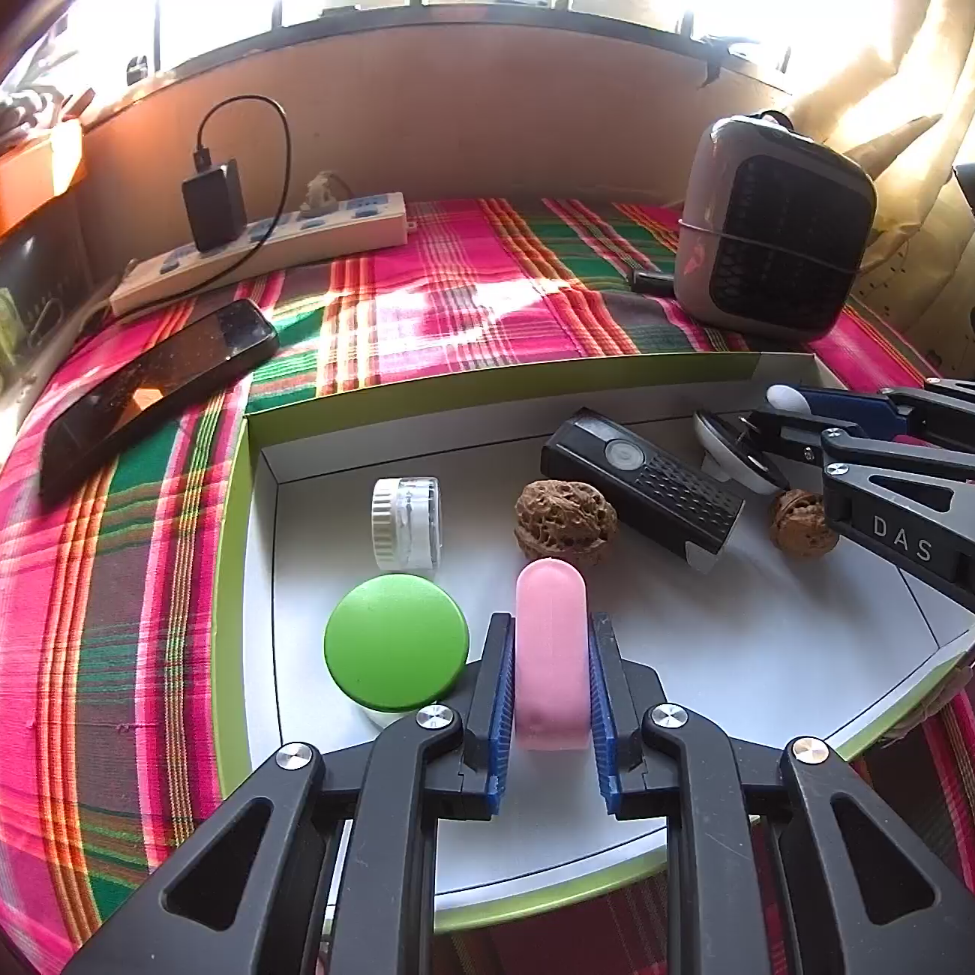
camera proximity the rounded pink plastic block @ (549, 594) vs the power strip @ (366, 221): The rounded pink plastic block
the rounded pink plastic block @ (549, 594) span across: 1.7 centimetres
